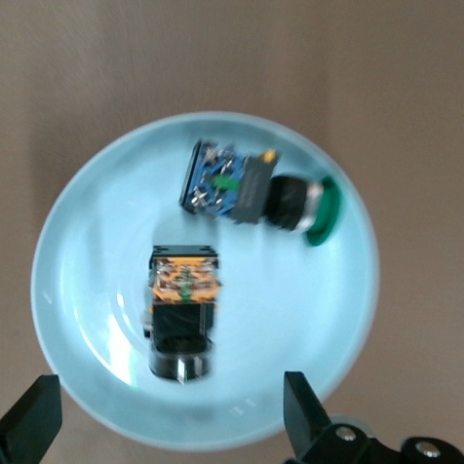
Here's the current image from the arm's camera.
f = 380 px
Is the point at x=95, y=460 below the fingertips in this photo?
yes
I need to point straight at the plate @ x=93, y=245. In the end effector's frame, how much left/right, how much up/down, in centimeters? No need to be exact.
left: 5 cm; up: 5 cm
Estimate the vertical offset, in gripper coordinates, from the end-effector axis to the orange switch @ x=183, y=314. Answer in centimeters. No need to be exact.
up: 2 cm
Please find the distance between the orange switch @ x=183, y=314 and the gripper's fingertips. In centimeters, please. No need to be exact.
roughly 4 cm
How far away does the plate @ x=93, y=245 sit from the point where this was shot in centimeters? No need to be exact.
roughly 20 cm
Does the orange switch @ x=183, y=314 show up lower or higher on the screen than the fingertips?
higher
